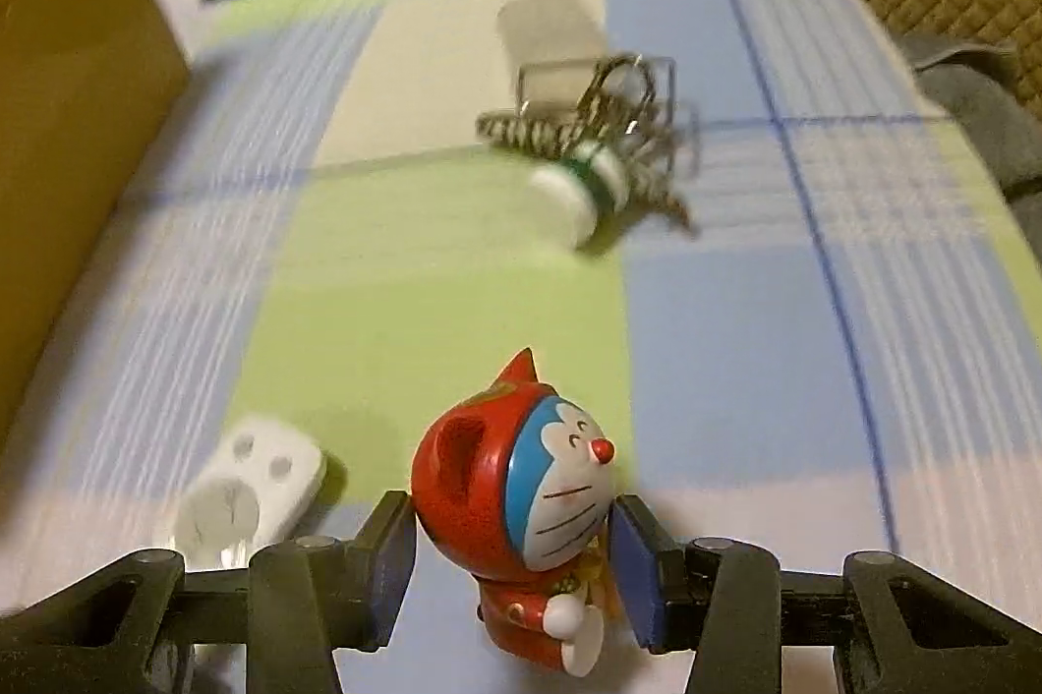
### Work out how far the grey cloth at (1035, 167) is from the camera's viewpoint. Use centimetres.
roughly 52.9 cm

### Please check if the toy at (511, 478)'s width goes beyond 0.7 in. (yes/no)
yes

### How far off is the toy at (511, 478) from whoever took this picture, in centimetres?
roughly 12.5 cm

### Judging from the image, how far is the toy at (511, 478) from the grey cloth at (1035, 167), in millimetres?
roughly 647 mm

